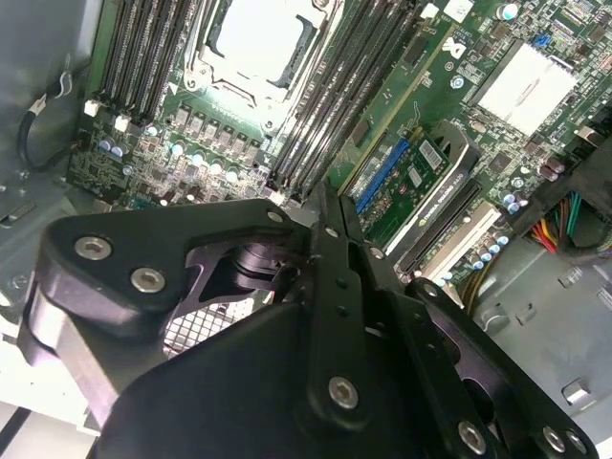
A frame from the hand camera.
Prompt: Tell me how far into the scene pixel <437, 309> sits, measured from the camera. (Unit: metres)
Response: It's about 0.115 m away.

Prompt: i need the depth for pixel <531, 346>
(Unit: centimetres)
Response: Around 24.5 cm.

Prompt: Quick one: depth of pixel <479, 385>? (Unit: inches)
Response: Roughly 4.0 in from the viewpoint.

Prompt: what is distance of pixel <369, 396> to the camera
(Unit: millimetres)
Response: It's about 67 mm away.

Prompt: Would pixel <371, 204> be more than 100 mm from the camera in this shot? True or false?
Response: true

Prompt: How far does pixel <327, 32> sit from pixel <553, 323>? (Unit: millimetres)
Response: approx 229 mm

